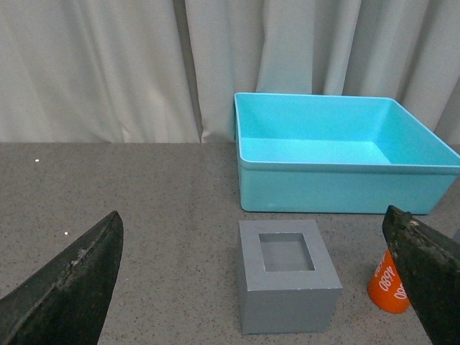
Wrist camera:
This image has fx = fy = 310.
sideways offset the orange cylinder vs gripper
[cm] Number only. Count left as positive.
-17.4
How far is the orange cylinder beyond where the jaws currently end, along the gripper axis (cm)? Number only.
14.7
